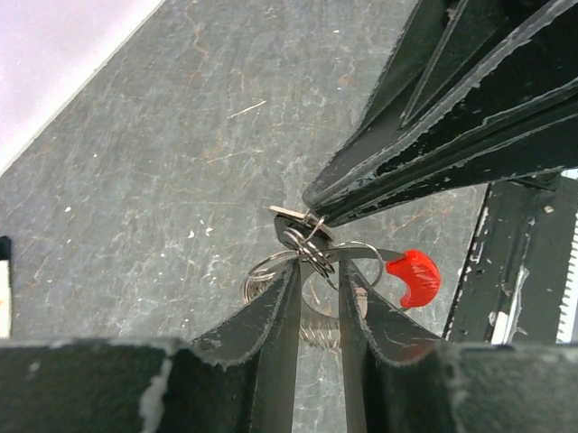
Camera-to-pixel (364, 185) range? 10.6 cm
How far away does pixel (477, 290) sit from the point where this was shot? 44.9 cm
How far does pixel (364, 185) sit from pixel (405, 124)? 2.0 cm
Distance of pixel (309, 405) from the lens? 42.4 cm
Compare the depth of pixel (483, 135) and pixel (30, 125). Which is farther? pixel (30, 125)
